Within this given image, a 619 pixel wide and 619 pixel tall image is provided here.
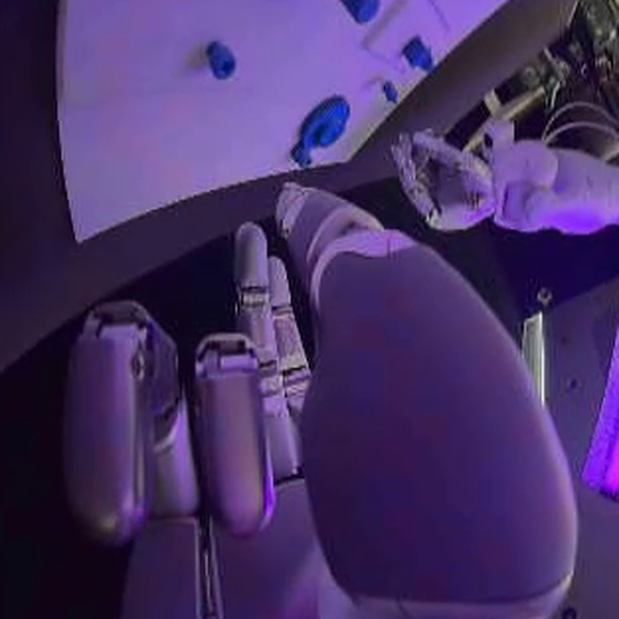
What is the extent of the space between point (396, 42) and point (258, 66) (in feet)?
0.47

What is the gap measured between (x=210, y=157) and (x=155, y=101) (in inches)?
3.28

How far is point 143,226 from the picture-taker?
228mm

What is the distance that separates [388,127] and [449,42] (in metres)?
0.17

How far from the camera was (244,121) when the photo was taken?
0.20 metres

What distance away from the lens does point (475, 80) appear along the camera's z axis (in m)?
0.39

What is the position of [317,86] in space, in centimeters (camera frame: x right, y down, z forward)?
(0.3, -16.2, 21.1)

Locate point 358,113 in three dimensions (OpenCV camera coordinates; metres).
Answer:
(0.058, -0.201, 0.302)

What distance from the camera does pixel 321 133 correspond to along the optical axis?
0.866 ft

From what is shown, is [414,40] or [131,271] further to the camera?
[131,271]

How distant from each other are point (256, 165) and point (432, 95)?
0.33m

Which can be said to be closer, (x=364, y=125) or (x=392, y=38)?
(x=392, y=38)

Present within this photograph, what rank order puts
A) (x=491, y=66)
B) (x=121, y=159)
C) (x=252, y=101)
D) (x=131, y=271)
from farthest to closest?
(x=491, y=66) → (x=131, y=271) → (x=252, y=101) → (x=121, y=159)

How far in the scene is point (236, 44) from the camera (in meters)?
0.13

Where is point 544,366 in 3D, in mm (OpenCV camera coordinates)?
(2473, 483, 2083)

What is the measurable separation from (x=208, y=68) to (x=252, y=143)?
0.334ft

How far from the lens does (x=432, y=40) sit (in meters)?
0.21

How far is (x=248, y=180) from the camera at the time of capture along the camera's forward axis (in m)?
0.29

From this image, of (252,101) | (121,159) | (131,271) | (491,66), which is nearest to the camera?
(121,159)

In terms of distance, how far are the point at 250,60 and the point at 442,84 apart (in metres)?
0.36

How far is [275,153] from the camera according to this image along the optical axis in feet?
0.90

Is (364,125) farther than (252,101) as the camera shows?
Yes

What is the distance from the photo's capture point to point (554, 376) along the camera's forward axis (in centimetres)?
194.3
